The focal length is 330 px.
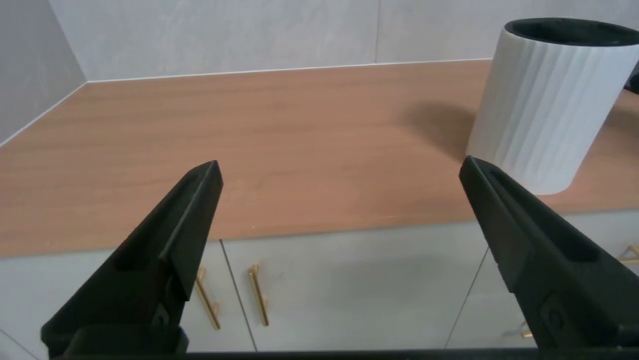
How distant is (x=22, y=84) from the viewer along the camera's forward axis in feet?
2.187

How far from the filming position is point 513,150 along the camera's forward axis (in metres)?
0.433

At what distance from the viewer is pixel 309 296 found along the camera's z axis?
1.771 feet

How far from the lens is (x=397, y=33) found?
86.7 centimetres

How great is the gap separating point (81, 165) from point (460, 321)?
2.545ft

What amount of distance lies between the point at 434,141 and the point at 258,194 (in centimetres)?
32.2

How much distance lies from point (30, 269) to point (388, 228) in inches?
18.74

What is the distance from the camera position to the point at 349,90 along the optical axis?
768 mm

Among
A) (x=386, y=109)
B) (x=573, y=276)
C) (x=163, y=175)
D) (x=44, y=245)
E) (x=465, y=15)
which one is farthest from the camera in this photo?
(x=465, y=15)

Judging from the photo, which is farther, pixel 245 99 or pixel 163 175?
pixel 245 99

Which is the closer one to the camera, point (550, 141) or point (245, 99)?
point (550, 141)

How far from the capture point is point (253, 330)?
60.5cm

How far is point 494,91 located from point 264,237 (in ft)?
1.201

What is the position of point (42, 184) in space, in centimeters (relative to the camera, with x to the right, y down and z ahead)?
(-42.9, 0.2, 49.8)

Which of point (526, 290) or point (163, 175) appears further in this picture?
point (163, 175)

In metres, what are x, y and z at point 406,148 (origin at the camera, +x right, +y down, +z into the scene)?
(0.152, -0.059, 0.553)

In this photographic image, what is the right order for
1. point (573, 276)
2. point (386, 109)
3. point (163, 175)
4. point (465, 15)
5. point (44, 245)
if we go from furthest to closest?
point (465, 15), point (386, 109), point (163, 175), point (44, 245), point (573, 276)

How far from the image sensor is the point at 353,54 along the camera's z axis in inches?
35.06

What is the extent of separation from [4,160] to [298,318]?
0.585m

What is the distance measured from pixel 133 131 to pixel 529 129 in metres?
0.669

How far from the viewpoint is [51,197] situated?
1.553ft

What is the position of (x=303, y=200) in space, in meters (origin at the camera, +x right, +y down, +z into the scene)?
(-0.020, 0.024, 0.450)

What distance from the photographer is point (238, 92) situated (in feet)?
2.554
